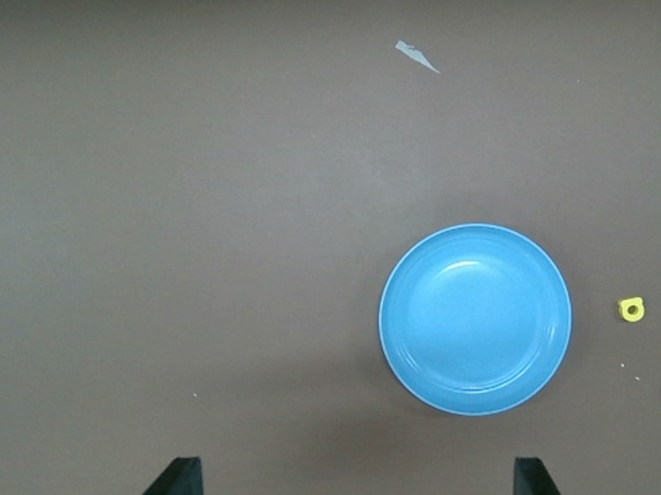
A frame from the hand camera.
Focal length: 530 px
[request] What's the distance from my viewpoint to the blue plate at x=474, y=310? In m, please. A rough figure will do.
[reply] 0.56
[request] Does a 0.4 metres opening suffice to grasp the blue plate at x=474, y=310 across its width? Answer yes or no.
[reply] Yes.
